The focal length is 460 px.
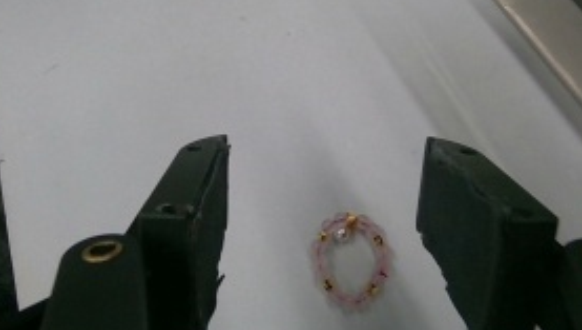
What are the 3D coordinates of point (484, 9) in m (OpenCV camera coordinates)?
(0.075, -0.060, 0.174)

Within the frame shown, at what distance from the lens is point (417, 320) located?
0.456 ft

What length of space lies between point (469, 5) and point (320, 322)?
5.14 inches

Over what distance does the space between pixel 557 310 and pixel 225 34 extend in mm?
161

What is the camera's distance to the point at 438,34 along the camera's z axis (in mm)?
174

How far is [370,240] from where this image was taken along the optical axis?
0.491 feet

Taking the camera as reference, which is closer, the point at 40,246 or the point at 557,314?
the point at 557,314

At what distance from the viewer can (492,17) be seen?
0.565 ft

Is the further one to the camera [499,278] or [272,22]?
[272,22]

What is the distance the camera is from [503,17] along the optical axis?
0.17 metres

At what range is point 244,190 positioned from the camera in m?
0.16

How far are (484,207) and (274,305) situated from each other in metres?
0.09

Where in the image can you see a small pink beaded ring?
(349, 263)

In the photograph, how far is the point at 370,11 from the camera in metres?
0.18

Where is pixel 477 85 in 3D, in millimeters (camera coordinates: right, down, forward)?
(67, -29, 163)

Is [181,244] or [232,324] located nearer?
[181,244]

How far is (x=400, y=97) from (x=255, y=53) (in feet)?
0.20

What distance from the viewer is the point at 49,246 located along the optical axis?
0.554ft
